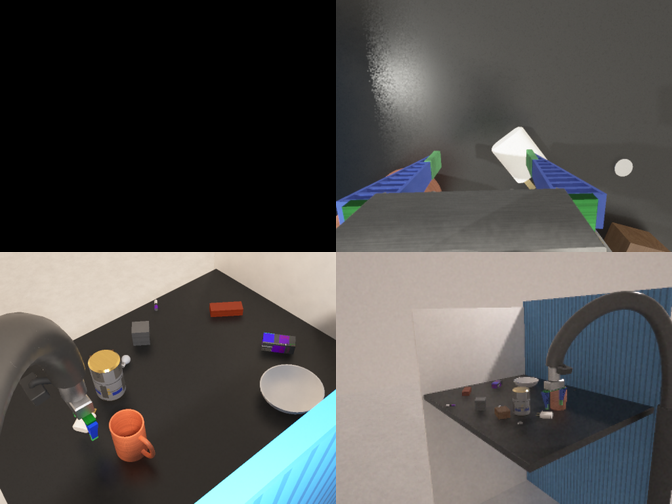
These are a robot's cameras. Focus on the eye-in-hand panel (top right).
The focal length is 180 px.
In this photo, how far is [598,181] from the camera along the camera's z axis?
8.41 inches

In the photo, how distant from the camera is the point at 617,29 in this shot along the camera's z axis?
0.599 feet

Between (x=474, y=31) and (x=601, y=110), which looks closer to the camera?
(x=474, y=31)

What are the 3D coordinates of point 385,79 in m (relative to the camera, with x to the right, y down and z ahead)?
(-0.119, -0.047, 0.179)

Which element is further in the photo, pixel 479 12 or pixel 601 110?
pixel 601 110

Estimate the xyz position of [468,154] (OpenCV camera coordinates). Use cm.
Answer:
(-3.9, 3.2, 19.9)

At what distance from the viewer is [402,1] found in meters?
0.167

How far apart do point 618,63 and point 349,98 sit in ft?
0.908

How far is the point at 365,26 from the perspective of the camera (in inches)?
6.66

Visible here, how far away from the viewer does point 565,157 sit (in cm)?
20.6

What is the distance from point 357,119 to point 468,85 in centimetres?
12.0

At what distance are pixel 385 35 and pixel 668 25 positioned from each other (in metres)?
0.280

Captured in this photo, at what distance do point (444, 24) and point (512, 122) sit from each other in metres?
0.118

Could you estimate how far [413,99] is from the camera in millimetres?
184

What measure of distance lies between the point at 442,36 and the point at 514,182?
171 mm

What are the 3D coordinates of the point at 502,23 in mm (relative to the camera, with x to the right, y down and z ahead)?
(-2, -100, 175)

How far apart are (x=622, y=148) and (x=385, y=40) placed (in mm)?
272

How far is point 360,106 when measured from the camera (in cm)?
18.3

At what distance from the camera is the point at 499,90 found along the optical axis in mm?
188

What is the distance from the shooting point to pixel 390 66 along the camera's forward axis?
0.177 meters
